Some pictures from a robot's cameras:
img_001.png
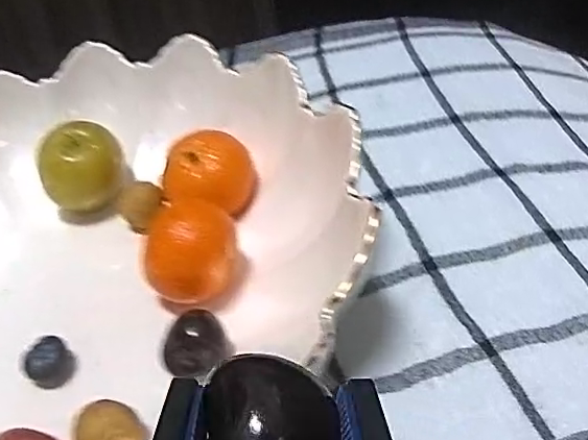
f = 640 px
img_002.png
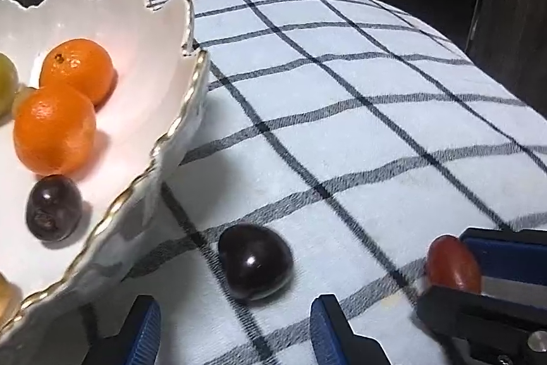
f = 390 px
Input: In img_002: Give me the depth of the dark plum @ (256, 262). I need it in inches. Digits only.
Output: 5.1
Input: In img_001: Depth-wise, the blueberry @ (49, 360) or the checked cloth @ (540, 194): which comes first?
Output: blueberry
